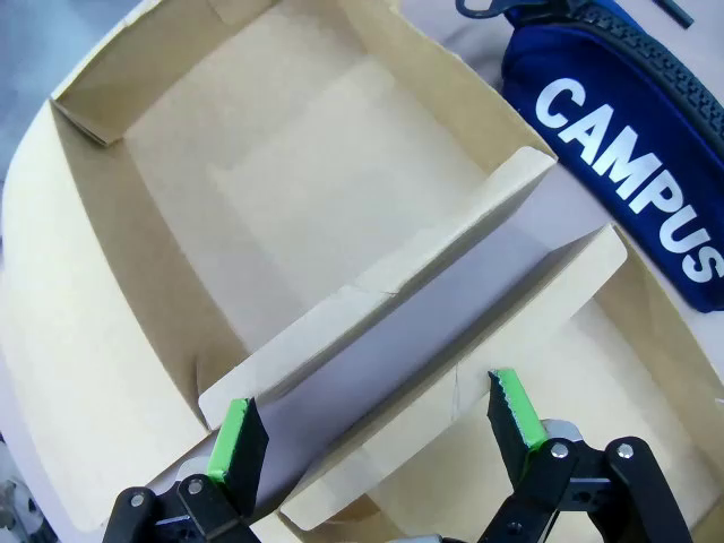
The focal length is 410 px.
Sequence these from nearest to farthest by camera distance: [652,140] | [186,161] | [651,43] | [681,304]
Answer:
1. [651,43]
2. [652,140]
3. [681,304]
4. [186,161]

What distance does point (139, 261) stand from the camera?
0.202 metres

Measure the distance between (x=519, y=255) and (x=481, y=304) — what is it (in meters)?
0.038

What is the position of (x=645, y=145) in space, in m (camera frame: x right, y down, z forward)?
(0.159, -0.074, 0.183)

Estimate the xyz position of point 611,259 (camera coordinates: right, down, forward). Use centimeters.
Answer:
(9.8, -0.7, 14.1)

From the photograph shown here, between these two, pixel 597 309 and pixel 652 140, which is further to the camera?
pixel 597 309

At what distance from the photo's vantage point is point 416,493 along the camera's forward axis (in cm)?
22.6

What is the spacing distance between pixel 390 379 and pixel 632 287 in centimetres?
14.5

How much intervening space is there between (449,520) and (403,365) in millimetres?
106

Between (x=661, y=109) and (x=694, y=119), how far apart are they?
21 millimetres

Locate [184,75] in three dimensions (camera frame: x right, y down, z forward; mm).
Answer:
(-137, -157, 271)

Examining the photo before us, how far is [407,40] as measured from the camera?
195 millimetres

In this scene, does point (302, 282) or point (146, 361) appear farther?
point (302, 282)

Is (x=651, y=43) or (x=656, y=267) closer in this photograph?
(x=651, y=43)

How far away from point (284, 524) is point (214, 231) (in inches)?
7.21

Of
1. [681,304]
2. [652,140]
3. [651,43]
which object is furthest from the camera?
[681,304]

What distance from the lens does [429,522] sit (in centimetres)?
22.3

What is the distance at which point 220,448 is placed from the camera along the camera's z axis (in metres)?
0.106

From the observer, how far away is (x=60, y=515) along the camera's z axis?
0.262 meters

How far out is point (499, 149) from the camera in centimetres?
20.1

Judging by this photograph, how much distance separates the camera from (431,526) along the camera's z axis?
22.3cm

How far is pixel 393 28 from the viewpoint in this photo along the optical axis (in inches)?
7.79

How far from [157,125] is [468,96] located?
0.226 metres
